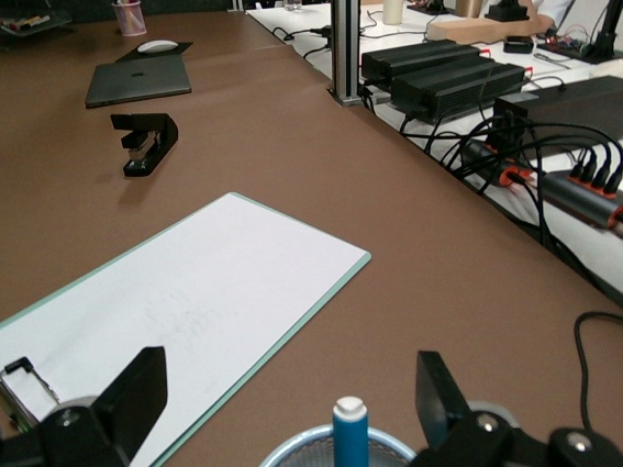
Operator: Robot, is the blue marker at 351,436 under 2 centimeters from your finger tips? Write 1 for yes and 0 for no.
Robot: 0
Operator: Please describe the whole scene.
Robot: A brown tabletop holds a clipboard with white paper, a black stapler, and a flat dark device with a white mouse on it. A blue, white-topped object stands in a round container between two black gripper fingers at the bottom. To the right, a white surface is crowded with black boxes and tangled cables.
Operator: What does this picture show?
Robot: It shows a brown work table with a few office items on it, seen from above a robot gripper, next to a white surface covered in electronics and cables.
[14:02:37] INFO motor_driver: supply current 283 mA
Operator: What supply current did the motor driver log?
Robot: 283 mA
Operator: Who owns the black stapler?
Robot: Can't tell from the photo.
